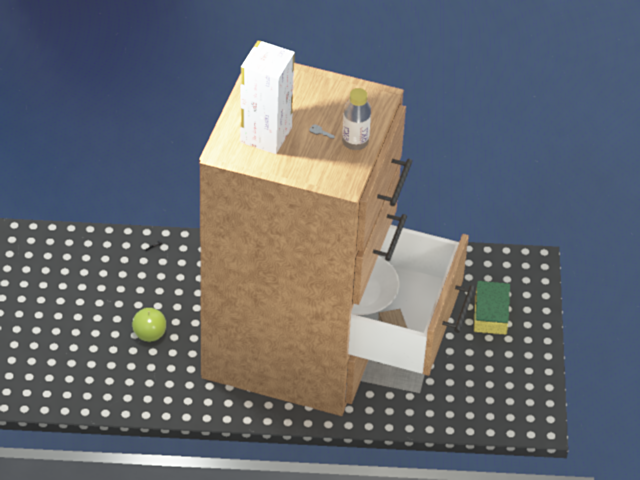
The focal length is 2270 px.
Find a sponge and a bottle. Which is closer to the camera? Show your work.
Sponge: pixel (492, 307), depth ≈ 441.1 cm
Bottle: pixel (356, 120), depth ≈ 385.1 cm
Compare the depths: 385.1 < 441.1
Closer: bottle
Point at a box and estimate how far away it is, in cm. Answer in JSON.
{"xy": [267, 97], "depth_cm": 379.8}
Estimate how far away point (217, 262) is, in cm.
405.4
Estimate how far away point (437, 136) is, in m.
5.740
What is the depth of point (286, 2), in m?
6.047
